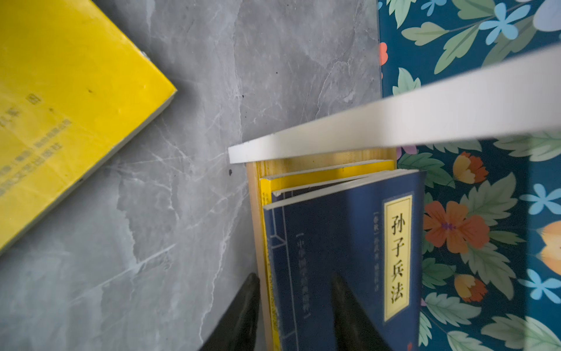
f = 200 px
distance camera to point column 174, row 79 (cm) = 13.1
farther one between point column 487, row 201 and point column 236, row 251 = point column 487, row 201
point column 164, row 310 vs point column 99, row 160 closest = point column 99, row 160
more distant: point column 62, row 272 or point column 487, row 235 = point column 487, row 235
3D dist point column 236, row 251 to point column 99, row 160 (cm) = 10.5
